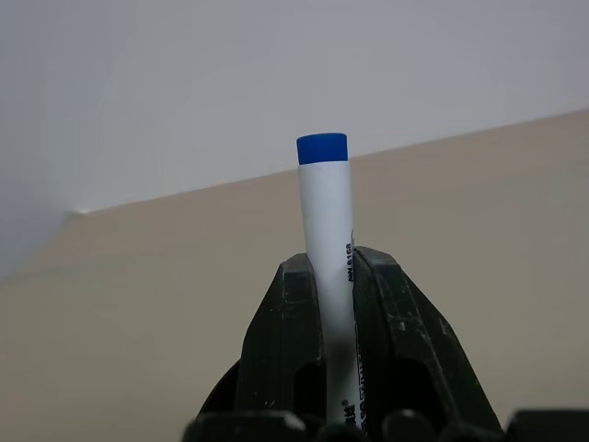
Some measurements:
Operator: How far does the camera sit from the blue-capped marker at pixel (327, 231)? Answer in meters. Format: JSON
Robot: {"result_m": 0.088}
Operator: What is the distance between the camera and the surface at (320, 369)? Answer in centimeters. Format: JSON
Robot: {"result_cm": 6.1}
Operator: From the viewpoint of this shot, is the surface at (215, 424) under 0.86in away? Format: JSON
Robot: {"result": false}
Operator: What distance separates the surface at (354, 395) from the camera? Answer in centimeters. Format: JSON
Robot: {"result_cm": 8.8}
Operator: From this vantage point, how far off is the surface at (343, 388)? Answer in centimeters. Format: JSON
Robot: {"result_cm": 8.8}
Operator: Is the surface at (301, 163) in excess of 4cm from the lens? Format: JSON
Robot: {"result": true}
